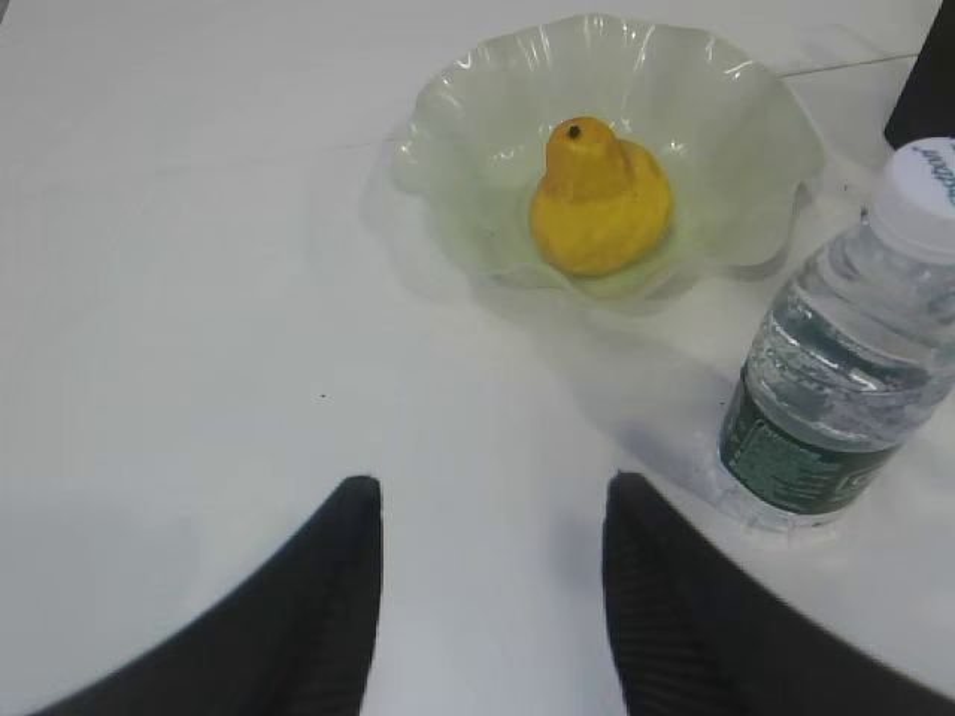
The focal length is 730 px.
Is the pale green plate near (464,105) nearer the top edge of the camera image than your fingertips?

yep

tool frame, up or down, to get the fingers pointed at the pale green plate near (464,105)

up

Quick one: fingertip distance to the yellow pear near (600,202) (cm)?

26.2

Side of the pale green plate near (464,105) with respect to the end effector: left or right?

left

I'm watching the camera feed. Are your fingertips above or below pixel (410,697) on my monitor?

above

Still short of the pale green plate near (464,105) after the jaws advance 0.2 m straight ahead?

yep

